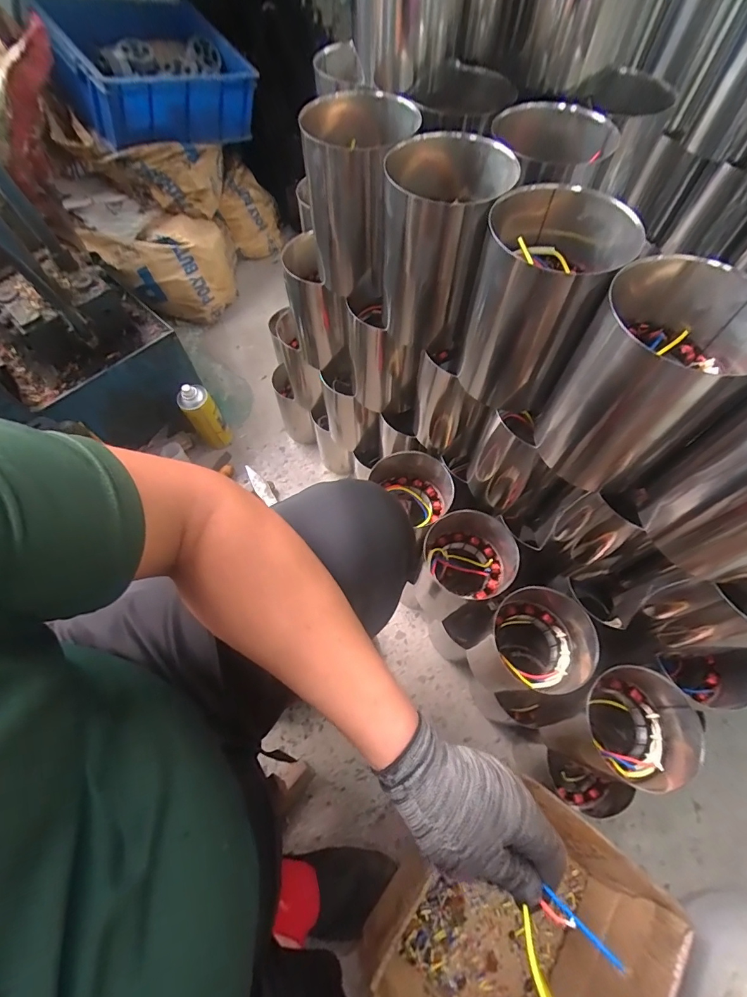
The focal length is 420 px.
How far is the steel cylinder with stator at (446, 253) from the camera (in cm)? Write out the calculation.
Endpoints: (475, 134), (396, 342)
Real size ≈ 24.8 cm
Size in pixels = sqrt((475 - 396)^2 + (342 - 134)^2) = 222 px
Depth = focal length * real size / size in pixels = 420 * 24.8 / 222 = 46.9 cm
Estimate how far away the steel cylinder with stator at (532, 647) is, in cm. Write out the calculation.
Endpoints: (467, 651), (599, 651)
Real size ≈ 19.3 cm
Size in pixels = 599 - 467 = 132 px
Depth = focal length * real size / size in pixels = 420 * 19.3 / 132 = 61.4 cm
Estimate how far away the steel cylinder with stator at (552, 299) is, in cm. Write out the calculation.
Endpoints: (601, 192), (469, 395)
Real size ≈ 24.4 cm
Size in pixels = sqrt((601 - 469)^2 + (395 - 192)^2) = 242 px
Depth = focal length * real size / size in pixels = 420 * 24.4 / 242 = 42.3 cm
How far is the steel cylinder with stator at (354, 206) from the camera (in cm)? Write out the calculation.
Endpoints: (389, 93), (334, 293)
Real size ≈ 24.9 cm
Size in pixels = sqrt((389 - 334)^2 + (293 - 93)^2) = 207 px
Depth = focal length * real size / size in pixels = 420 * 24.9 / 207 = 50.5 cm
